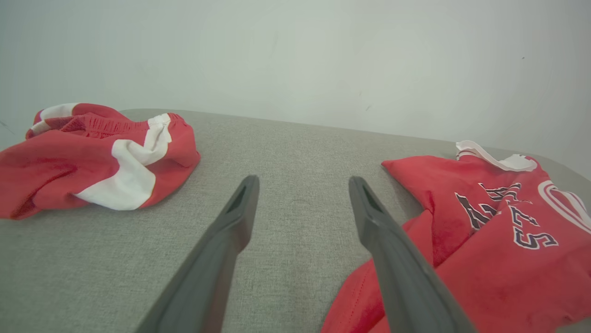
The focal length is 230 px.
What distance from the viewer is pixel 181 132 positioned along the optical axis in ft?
0.824

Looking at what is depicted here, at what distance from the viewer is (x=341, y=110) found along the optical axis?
2.009ft

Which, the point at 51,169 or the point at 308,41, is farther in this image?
the point at 308,41

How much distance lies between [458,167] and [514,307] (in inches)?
8.03

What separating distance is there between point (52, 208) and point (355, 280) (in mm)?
268

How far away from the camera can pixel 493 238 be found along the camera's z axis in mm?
205

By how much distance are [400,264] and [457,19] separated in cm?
69.0

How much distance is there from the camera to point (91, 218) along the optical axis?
0.198 m

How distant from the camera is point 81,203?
0.190m

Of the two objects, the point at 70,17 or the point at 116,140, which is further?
the point at 70,17

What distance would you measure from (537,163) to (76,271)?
0.596m

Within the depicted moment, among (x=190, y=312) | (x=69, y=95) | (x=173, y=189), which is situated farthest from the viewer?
(x=69, y=95)

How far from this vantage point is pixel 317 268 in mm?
186

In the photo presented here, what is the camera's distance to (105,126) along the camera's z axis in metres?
0.238

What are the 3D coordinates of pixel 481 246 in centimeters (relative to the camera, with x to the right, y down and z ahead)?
(17.2, 6.6, 19.6)

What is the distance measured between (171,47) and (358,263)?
0.607 metres

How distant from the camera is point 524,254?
20.9 centimetres

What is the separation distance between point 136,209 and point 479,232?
13.15 inches

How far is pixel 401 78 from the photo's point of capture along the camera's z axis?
572mm

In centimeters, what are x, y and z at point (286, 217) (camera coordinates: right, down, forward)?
(-0.8, 4.2, 22.3)

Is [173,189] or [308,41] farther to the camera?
[308,41]

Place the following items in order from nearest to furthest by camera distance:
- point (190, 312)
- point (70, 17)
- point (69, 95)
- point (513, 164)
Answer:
point (190, 312) < point (513, 164) < point (70, 17) < point (69, 95)

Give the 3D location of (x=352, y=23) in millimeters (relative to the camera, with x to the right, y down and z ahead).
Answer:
(135, -351, 503)
